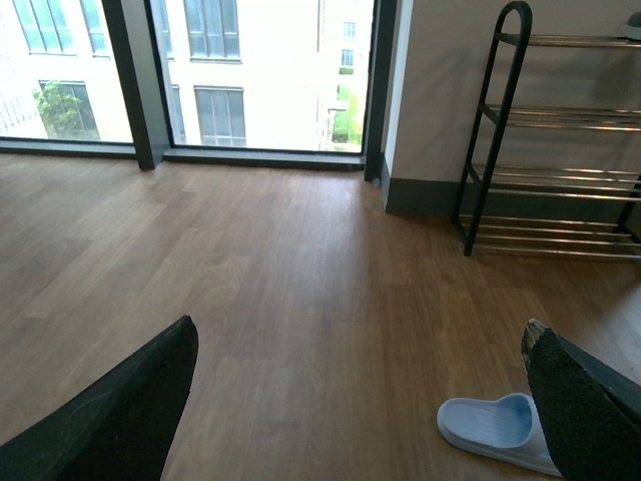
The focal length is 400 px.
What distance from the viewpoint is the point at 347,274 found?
967mm

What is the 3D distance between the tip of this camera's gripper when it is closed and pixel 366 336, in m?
0.712

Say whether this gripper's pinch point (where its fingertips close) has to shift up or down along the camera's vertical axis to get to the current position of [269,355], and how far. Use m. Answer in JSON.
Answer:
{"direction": "down", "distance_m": 0.182}

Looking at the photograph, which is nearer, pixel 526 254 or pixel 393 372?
pixel 393 372

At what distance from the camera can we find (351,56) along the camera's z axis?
1.502 meters

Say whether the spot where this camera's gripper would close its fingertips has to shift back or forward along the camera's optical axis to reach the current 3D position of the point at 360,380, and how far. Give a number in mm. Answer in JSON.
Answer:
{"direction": "forward", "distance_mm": 598}

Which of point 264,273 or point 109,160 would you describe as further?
point 109,160

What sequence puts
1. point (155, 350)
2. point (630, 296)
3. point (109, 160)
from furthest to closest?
1. point (109, 160)
2. point (630, 296)
3. point (155, 350)

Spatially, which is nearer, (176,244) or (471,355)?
(471,355)

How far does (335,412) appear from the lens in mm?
646

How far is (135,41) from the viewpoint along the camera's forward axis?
139.2 centimetres

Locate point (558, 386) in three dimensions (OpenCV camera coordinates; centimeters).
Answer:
(5.1, 3.0, 8.5)

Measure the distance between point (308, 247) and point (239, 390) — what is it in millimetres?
478

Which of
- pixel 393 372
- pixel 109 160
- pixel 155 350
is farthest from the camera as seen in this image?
pixel 109 160

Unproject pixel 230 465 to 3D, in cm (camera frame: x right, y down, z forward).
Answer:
(-12.8, 31.4, 56.9)

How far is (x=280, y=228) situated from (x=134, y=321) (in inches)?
18.87

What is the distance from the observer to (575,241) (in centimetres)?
108.4

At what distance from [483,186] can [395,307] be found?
379 mm

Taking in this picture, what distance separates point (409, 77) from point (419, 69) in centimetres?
3.1

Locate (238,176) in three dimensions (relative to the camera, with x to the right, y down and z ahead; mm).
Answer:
(-303, -258, 1493)

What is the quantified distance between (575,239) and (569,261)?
0.140m

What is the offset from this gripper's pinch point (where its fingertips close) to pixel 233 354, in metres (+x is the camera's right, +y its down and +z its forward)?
(-0.170, 0.181, 0.644)

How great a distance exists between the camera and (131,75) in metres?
1.423

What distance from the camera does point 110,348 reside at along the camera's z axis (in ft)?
2.458

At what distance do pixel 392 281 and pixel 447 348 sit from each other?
224 millimetres

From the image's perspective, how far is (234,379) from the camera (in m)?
0.698

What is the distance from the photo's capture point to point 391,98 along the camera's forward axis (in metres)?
1.323
